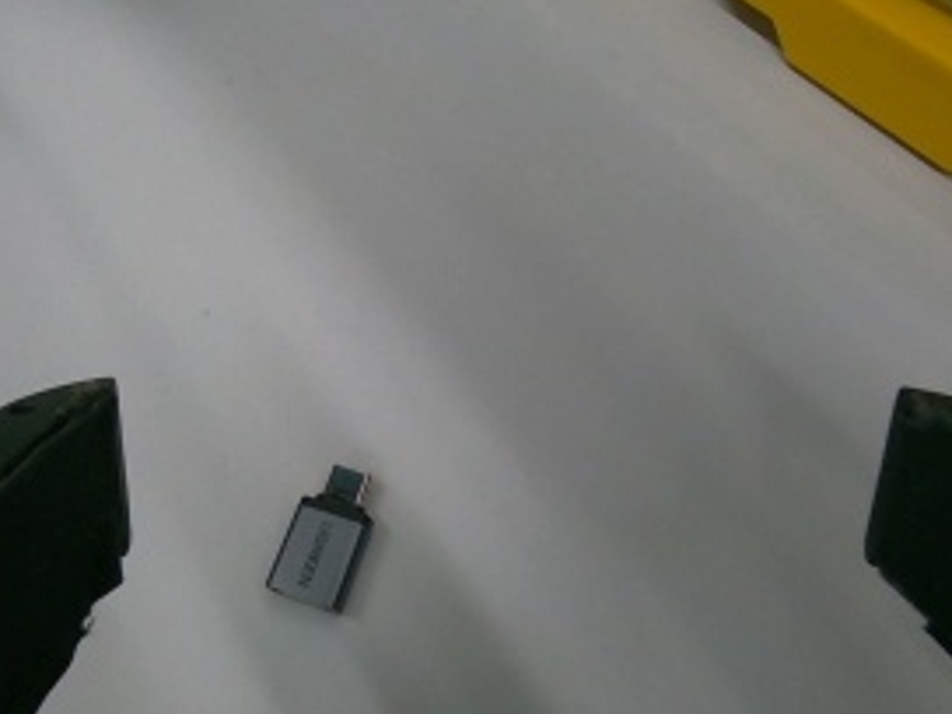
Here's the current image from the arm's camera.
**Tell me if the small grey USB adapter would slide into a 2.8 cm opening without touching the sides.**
Yep.

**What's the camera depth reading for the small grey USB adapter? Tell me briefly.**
Depth: 14 cm.

